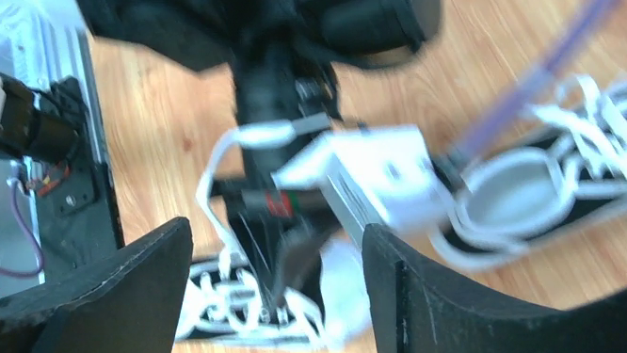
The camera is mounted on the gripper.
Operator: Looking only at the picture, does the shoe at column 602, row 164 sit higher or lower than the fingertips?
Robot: The shoe at column 602, row 164 is higher in the picture.
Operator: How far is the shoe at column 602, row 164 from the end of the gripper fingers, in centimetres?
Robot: Estimated at 24 centimetres.
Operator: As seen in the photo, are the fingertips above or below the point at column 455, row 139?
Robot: In the photo, the fingertips are below the point at column 455, row 139.
